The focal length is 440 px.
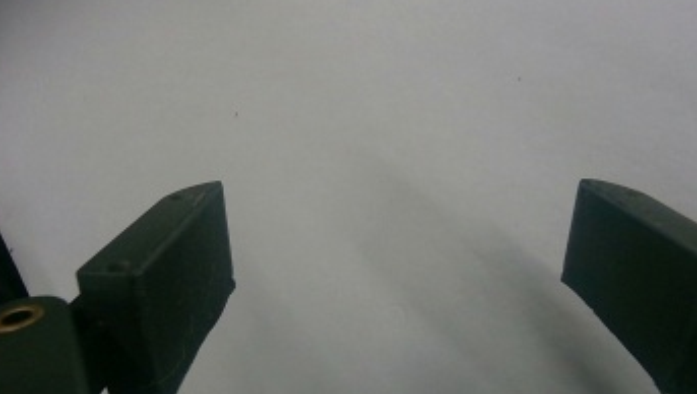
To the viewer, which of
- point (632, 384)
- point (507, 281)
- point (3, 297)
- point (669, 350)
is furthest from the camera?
point (3, 297)

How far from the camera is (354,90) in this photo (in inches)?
6.78

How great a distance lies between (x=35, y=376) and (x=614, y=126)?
0.149m

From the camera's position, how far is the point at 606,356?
10.7cm

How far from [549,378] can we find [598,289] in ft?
0.125

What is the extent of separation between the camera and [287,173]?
16.6cm

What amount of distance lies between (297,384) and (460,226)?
0.069 metres

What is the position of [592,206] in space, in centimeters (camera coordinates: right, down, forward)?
(4.8, 0.2, 8.5)

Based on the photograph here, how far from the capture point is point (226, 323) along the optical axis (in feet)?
0.488

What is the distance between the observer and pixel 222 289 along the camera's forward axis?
9.8 cm

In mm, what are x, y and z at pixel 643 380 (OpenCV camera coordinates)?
(72, 45, 102)

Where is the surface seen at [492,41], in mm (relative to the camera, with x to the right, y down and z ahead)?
(52, -56, 160)

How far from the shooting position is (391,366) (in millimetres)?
125

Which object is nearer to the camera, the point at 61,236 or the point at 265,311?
the point at 265,311

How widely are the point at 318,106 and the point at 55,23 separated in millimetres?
201

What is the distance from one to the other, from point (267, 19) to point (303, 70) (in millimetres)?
41

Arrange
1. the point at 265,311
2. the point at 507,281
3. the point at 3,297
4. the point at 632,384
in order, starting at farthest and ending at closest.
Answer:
the point at 3,297 → the point at 265,311 → the point at 507,281 → the point at 632,384

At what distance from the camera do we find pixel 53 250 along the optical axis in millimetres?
192

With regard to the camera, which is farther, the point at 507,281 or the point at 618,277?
the point at 507,281

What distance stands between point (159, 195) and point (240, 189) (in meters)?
0.038

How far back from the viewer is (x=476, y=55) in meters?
0.160

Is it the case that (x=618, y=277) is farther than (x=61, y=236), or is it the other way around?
(x=61, y=236)

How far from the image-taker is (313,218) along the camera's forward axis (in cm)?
15.4
